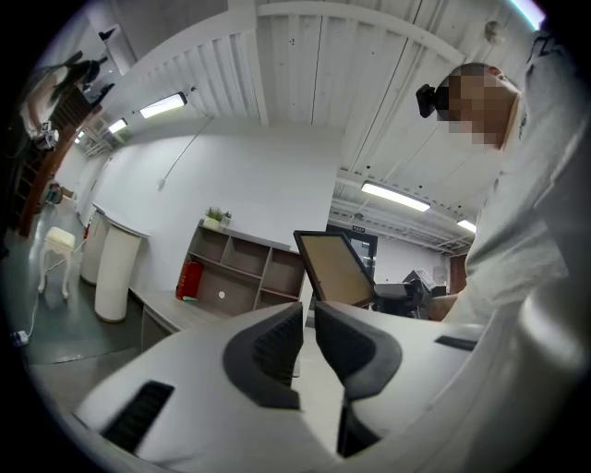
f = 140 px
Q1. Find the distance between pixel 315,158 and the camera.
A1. 1.32 meters

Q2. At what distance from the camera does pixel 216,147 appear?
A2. 1.36 meters

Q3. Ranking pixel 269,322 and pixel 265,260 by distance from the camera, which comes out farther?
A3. pixel 265,260

